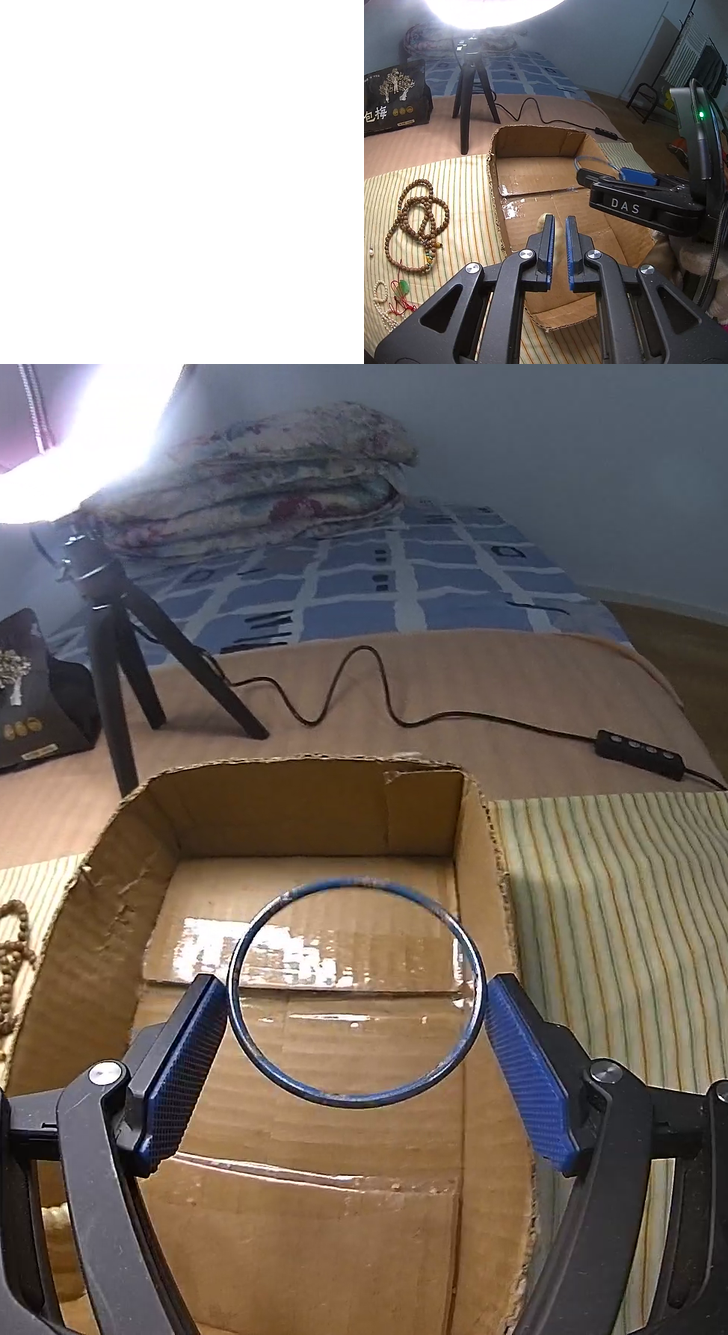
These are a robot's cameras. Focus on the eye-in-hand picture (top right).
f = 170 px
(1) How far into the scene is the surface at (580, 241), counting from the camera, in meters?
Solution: 0.093m
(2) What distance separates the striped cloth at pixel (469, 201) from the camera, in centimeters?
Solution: 22.5cm
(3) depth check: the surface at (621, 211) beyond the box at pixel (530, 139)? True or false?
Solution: false
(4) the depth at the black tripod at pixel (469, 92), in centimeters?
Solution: 24.1cm
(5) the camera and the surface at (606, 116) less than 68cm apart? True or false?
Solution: true
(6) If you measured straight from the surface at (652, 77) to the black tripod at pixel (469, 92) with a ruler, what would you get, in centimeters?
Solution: 230.5cm
